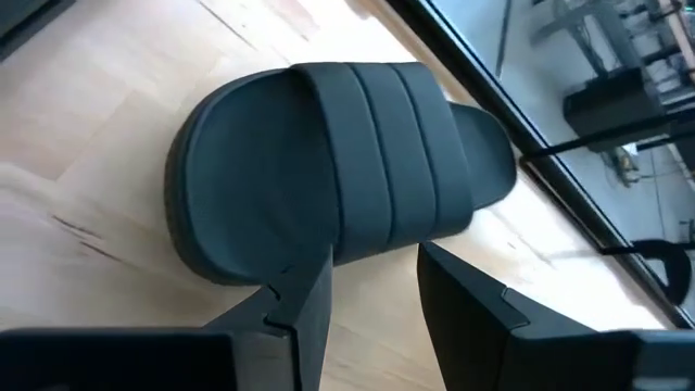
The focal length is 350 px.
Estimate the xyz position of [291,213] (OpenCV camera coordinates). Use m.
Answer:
(-0.023, 0.006, 0.140)

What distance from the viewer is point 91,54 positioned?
13.8 centimetres

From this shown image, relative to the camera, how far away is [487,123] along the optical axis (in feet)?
0.850

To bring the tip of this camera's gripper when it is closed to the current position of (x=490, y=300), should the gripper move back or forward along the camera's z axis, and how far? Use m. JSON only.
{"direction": "back", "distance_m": 0.041}

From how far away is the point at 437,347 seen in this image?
8.8cm

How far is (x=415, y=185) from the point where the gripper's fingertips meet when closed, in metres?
0.047

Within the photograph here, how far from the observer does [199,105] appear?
0.136m

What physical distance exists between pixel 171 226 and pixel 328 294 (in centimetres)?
7.0

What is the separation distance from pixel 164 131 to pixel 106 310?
71 mm

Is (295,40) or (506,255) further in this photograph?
(506,255)

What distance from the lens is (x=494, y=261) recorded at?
278 mm

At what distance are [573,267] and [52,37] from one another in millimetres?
449

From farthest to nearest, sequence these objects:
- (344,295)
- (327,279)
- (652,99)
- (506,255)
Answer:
(652,99)
(506,255)
(344,295)
(327,279)

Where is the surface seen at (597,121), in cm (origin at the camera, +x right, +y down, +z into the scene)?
(222.4, -69.7, 312.7)

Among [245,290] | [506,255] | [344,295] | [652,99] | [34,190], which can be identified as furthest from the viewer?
[652,99]

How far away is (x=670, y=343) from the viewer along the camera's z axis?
3.6cm

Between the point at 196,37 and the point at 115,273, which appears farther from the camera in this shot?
the point at 196,37

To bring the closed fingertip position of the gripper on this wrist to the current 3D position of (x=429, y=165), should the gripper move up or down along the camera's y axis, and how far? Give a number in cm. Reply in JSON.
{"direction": "up", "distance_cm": 3.3}

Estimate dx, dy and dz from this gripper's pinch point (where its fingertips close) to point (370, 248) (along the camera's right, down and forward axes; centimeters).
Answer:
(-0.2, 0.1, 3.2)

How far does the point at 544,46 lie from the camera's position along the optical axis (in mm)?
3230

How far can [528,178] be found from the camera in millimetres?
352

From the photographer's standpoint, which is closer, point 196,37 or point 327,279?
point 327,279

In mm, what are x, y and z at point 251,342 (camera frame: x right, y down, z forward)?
(-10, 15, 37)

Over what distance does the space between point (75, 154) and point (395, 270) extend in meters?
0.162

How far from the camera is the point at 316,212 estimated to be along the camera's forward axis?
0.138 metres

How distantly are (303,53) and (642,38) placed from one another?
13.229ft
